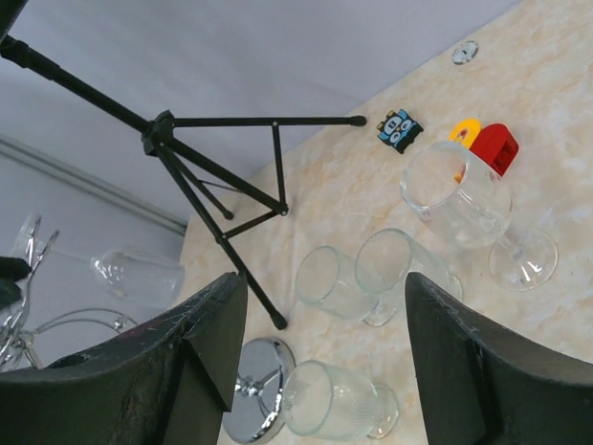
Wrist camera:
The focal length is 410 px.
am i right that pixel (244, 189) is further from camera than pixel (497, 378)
yes
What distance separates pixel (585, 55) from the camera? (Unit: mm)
about 443 millimetres
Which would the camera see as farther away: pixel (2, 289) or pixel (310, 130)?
pixel (310, 130)
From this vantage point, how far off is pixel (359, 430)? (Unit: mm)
about 403 millimetres
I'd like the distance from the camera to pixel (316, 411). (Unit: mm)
about 365 millimetres
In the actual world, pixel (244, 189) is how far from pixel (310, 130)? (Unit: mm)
about 203 millimetres
